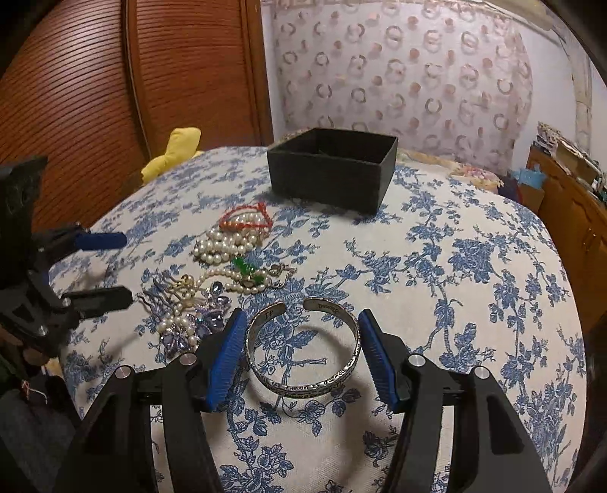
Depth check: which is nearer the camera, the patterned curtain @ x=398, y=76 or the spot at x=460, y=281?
the spot at x=460, y=281
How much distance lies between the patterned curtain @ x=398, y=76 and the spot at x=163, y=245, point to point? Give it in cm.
around 208 cm
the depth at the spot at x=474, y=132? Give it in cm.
around 135 cm
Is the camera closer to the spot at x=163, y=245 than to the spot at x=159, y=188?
yes
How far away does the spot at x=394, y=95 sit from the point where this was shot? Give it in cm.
around 151 cm
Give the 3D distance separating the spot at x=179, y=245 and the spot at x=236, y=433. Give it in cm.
around 19 cm
